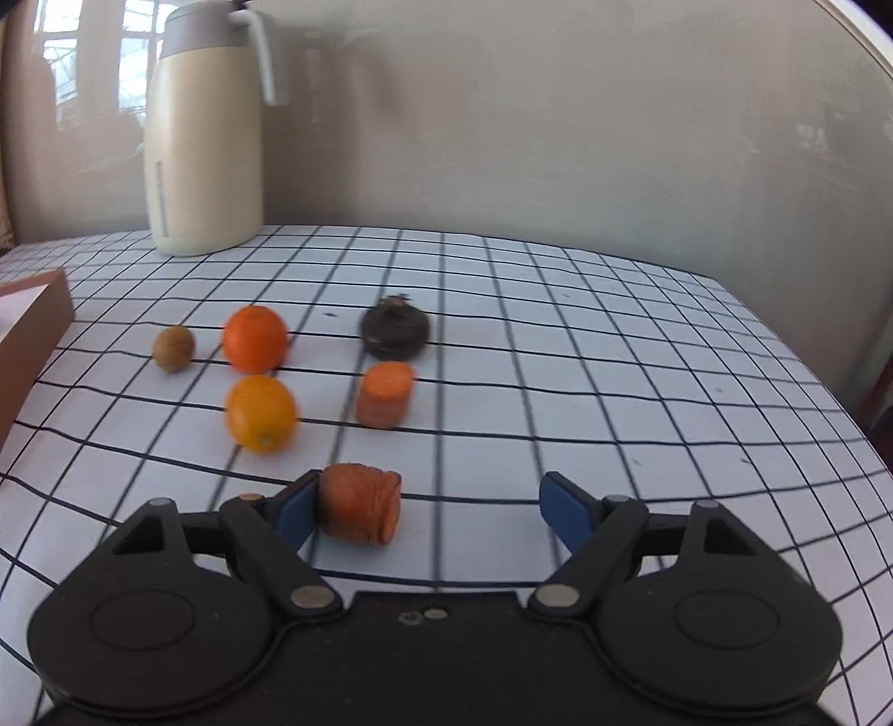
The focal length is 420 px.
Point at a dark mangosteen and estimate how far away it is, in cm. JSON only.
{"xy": [395, 333], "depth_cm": 23.9}
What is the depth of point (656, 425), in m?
0.224
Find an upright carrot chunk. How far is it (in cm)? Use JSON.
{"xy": [385, 401], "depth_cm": 19.2}
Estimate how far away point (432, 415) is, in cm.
21.6
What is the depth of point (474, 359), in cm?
26.0
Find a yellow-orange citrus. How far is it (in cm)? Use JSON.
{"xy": [261, 412], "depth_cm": 16.6}
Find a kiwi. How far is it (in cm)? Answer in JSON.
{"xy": [173, 348], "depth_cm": 21.1}
